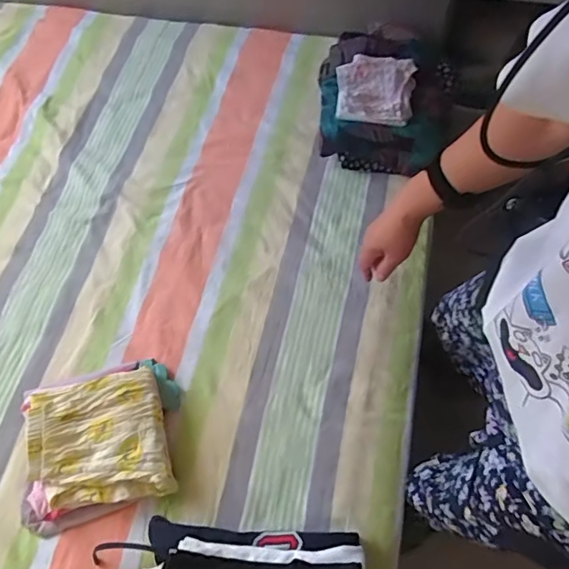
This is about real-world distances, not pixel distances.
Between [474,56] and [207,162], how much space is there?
812 millimetres

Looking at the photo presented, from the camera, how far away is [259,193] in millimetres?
1126

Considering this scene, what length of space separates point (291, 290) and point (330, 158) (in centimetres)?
32.6

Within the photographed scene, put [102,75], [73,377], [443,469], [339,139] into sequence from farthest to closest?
[102,75]
[339,139]
[73,377]
[443,469]

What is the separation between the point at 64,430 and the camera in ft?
2.867

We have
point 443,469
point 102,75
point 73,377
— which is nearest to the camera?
point 443,469

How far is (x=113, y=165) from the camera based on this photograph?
1205 mm

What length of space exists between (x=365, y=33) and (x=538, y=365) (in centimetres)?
110.6

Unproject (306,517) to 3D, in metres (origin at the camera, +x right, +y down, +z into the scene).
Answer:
(0.036, 0.384, 0.845)

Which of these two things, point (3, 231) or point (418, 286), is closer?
point (418, 286)

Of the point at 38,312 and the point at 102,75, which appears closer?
the point at 38,312

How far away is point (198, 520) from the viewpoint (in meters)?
0.839

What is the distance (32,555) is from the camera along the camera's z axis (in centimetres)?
85.9

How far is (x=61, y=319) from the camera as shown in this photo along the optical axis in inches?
40.56

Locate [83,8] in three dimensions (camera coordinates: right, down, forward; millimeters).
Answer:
(-579, -794, 1479)

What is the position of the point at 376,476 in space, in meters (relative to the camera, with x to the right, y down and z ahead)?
(0.159, 0.331, 0.885)

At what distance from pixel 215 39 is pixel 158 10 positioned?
0.627ft

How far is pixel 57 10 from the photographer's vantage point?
4.870 ft

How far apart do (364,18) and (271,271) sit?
75.1cm

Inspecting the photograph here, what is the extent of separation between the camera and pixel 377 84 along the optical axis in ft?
3.770

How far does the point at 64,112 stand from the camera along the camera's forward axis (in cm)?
127.9

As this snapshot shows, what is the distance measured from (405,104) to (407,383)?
60.5cm

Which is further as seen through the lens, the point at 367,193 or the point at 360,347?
the point at 367,193
